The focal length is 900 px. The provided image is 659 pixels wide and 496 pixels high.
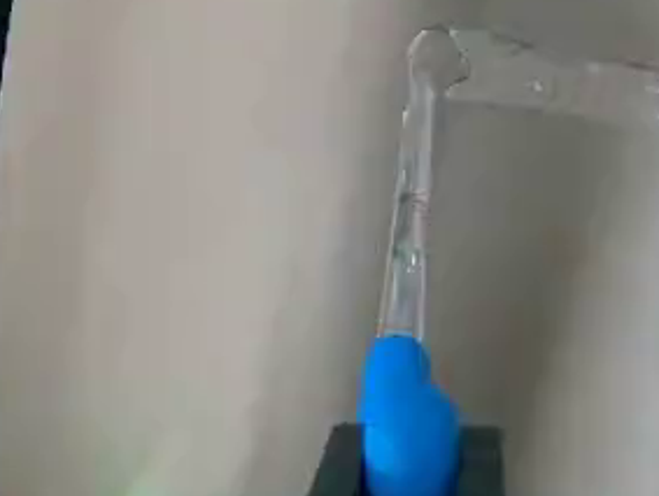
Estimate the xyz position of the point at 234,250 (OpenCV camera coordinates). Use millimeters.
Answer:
(-89, 0, 903)

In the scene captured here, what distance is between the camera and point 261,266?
2.835ft

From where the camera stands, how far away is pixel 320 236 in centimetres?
79.5

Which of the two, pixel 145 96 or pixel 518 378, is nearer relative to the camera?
pixel 518 378

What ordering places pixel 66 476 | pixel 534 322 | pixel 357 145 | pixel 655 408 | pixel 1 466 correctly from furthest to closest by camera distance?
1. pixel 1 466
2. pixel 66 476
3. pixel 357 145
4. pixel 534 322
5. pixel 655 408

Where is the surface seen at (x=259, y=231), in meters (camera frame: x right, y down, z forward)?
(-0.062, -0.017, 0.866)

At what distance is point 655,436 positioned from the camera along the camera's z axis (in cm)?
53.8

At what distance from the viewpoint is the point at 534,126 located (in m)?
0.601

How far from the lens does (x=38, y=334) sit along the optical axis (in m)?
1.279

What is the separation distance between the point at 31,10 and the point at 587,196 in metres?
0.967

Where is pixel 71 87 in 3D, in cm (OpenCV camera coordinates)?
(-32.3, -20.7, 119.0)

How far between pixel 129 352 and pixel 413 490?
97.2cm

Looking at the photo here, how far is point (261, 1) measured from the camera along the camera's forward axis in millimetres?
852

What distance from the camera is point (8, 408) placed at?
1371 millimetres

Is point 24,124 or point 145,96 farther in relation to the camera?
point 24,124

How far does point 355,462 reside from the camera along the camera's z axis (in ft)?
0.459

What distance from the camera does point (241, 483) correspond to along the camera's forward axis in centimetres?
90.2

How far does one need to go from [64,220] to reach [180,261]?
0.956 ft

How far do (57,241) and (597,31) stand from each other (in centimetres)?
85.6

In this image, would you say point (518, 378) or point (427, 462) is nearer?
point (427, 462)

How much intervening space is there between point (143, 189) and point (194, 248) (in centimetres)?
12.9

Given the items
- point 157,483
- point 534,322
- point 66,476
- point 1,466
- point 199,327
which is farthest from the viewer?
point 1,466

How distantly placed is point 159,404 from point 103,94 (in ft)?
1.226
